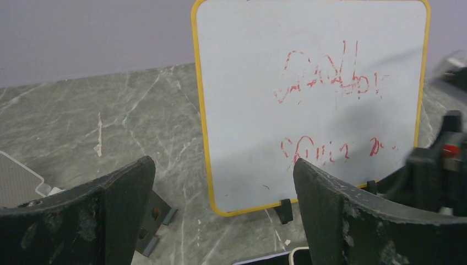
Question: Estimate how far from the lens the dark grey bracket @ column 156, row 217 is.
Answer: The dark grey bracket @ column 156, row 217 has a depth from the camera of 32.0 cm.

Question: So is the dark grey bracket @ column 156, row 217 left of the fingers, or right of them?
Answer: In this image, the dark grey bracket @ column 156, row 217 sits on the gripper's left.

